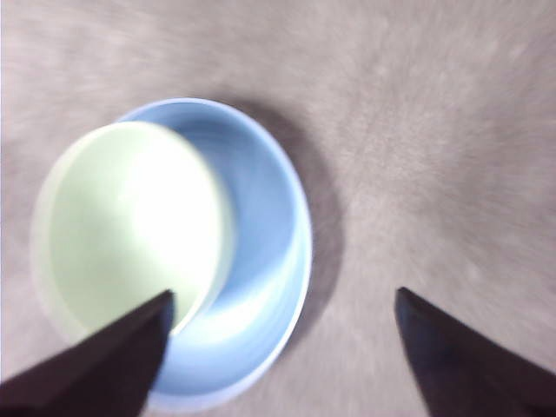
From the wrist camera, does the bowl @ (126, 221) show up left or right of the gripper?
It's left for the bowl @ (126, 221).

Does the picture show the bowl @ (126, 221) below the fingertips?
No.

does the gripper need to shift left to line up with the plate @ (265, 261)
Yes

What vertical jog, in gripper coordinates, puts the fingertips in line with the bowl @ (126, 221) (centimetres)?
The gripper should go 3 centimetres down.

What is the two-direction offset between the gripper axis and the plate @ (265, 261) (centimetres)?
It's 1 centimetre left and 4 centimetres down.

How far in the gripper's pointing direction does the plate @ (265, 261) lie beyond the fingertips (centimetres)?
Roughly 11 centimetres ahead of the tips.

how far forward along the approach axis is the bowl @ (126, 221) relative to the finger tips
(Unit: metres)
0.14 metres ahead.

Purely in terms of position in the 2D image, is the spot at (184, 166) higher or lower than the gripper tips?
The spot at (184, 166) is higher in the 2D image.

